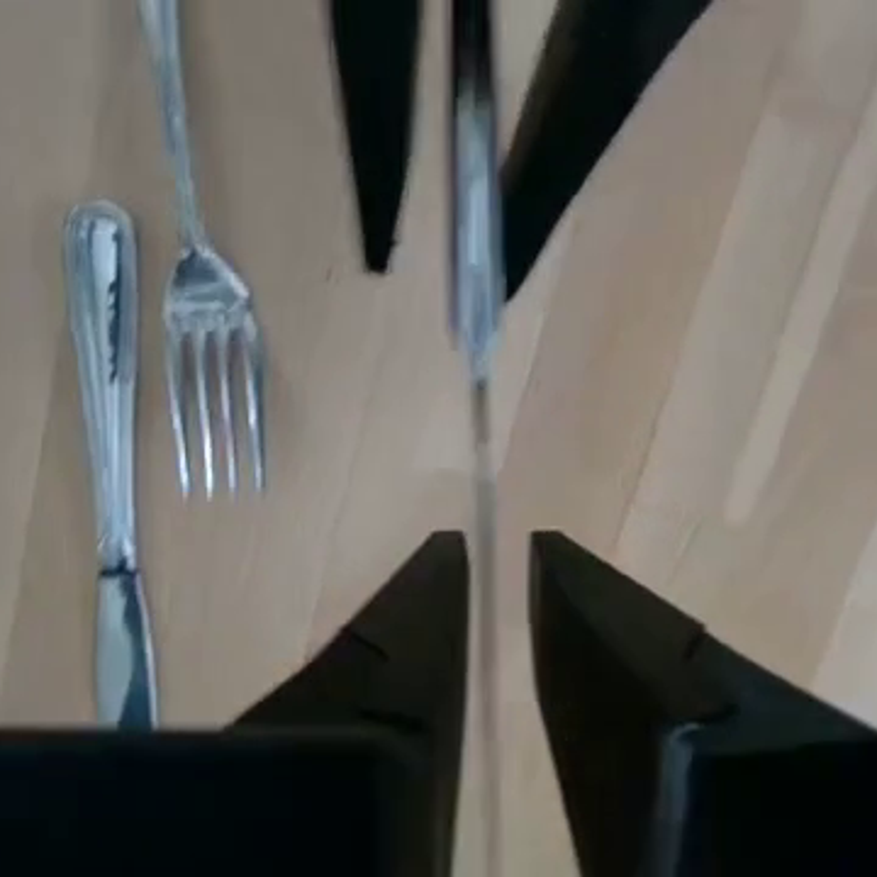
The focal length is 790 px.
Input: Seen from the wrist camera, if a straight sideways move brings the gripper against the fork near (x=210, y=305), which side of the fork near (x=210, y=305), right or left, gets touched?
Output: Right.
Input: Rejecting the object shown higher in the frame, which of the fork near (x=210, y=305) or the polished handle near (x=162, y=57) would be chosen?
Output: The fork.
